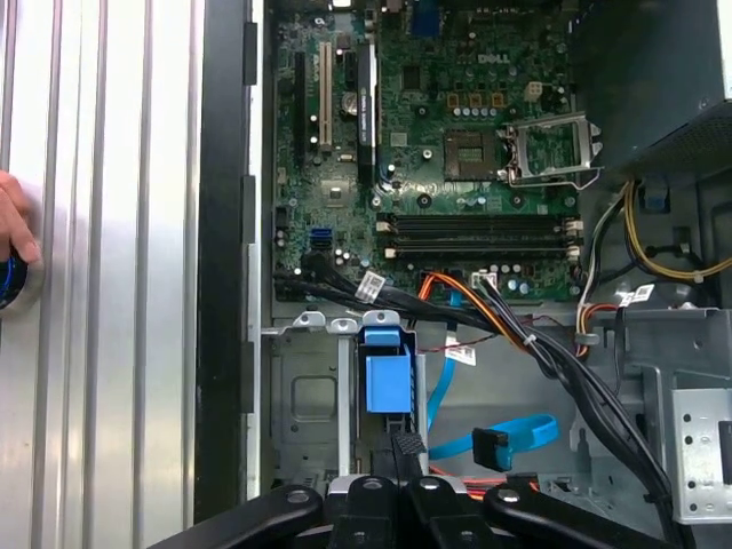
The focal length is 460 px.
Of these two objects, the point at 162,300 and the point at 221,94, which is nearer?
the point at 221,94

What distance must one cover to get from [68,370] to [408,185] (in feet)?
1.038

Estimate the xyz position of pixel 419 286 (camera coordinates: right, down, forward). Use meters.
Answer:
(0.043, 0.005, 0.353)

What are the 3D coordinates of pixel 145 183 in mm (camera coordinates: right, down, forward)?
(-185, -82, 384)

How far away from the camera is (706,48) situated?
23.9cm

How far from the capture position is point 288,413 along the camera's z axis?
1.185 ft

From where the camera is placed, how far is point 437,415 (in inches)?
14.47

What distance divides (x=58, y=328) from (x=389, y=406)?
1.011 feet

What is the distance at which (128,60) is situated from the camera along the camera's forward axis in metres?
0.394

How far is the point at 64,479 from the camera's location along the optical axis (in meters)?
0.361

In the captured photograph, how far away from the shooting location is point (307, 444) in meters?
0.359

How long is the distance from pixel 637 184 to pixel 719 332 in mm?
171

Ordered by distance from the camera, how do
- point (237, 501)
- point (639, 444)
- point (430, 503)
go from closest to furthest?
point (430, 503)
point (237, 501)
point (639, 444)

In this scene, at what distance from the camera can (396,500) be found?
0.109 meters

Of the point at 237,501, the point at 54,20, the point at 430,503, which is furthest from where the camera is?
the point at 54,20

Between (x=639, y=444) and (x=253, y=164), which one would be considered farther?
(x=639, y=444)

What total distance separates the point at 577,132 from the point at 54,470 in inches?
19.55

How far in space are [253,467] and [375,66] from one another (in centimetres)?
25.4

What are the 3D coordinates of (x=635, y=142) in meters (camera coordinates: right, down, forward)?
(0.183, -0.092, 0.302)

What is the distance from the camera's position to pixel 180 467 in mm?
363

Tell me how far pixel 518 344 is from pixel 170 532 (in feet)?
1.011

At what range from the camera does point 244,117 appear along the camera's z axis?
0.691ft
